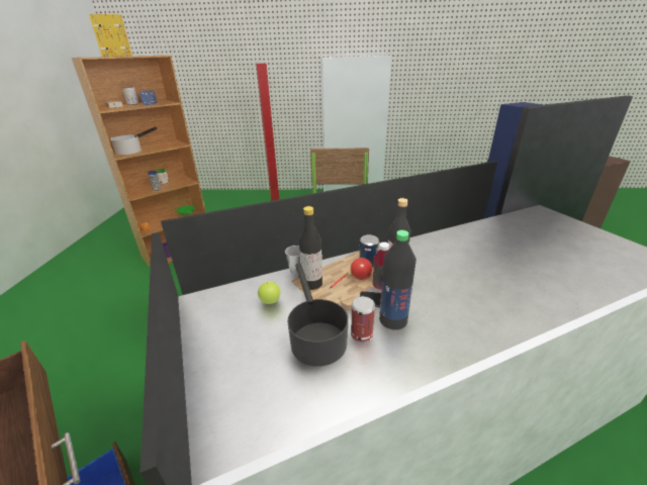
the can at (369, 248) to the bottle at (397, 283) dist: 1.1 feet
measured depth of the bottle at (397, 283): 3.0 feet
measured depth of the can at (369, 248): 4.1 feet
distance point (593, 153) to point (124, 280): 10.2 feet
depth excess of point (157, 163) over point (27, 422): 5.5 feet
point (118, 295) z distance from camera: 7.6 feet
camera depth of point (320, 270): 3.8 feet
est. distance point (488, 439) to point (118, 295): 7.8 feet
